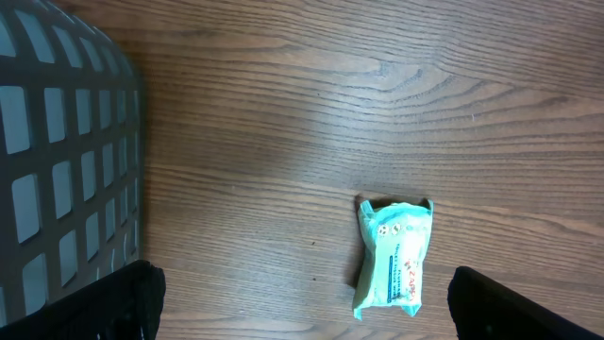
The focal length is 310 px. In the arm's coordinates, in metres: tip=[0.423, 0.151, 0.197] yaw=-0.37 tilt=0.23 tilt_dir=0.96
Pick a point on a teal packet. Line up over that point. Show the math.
Teal packet: at (394, 225)
Going straight down, the gripper lands at: (291, 157)
Gap right in the picture ≈ 0.096 m
Gap up in the picture ≈ -0.059 m
Picture right, in the arm's axes = (cos(yaw), sin(yaw)) = (cos(-0.37), sin(-0.37)) = (0.932, -0.362)
Picture up, in the arm's axes = (-sin(yaw), cos(yaw)) = (0.362, 0.932)
Move = gap right × picture right + gap up × picture up = 0.096 × (0.932, -0.362) + (-0.059) × (0.362, 0.932) = (0.068, -0.090) m
Target = tip + move = (0.423, 0.151) + (0.068, -0.090) = (0.491, 0.061) m
Distance to move = √(0.068² + (-0.090)²) = 0.113 m
Lined up already (within 0.02 m)? 0.113 ≥ 0.02, so no
